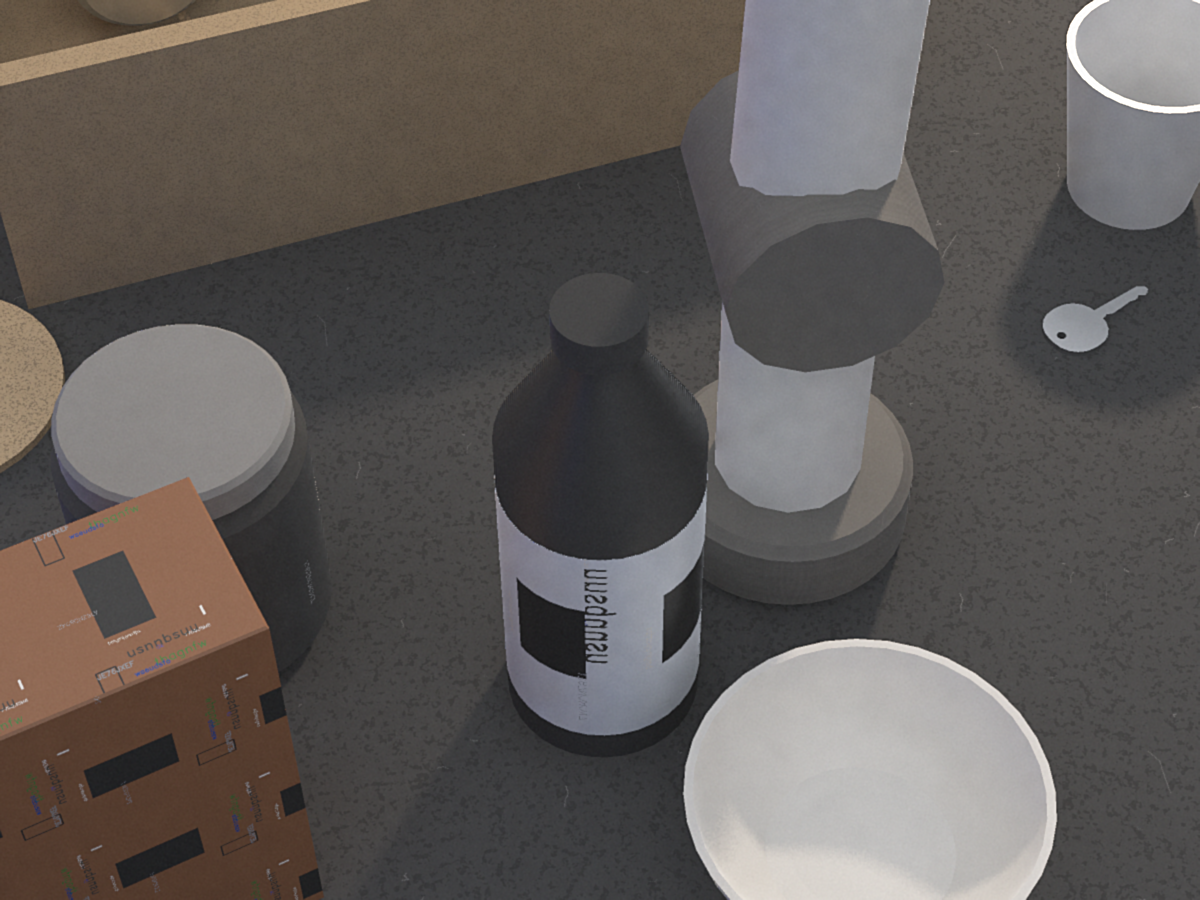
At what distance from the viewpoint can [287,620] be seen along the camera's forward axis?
0.841 metres

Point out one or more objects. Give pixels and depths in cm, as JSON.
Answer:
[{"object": "bowl", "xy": [868, 781], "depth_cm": 82.9}, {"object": "bottle", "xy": [601, 529], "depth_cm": 73.6}]

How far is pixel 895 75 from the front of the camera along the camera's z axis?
708 mm

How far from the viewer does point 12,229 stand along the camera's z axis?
94.3cm

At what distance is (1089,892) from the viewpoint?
806 millimetres

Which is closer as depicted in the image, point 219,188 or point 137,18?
point 219,188

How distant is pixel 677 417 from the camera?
2.418 feet

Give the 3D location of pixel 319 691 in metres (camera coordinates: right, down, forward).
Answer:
(-0.102, 0.088, 0.859)

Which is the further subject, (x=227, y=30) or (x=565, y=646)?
(x=227, y=30)

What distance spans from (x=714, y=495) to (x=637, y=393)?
156 mm

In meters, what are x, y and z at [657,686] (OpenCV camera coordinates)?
(0.020, 0.082, 0.815)

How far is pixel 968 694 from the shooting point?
814 millimetres

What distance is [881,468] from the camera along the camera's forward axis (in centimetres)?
87.8

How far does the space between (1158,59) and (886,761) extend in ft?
1.155

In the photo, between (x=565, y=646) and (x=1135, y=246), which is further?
(x=1135, y=246)

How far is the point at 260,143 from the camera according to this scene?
954mm

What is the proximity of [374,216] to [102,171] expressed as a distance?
124 millimetres

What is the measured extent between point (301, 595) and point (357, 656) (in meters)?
0.041
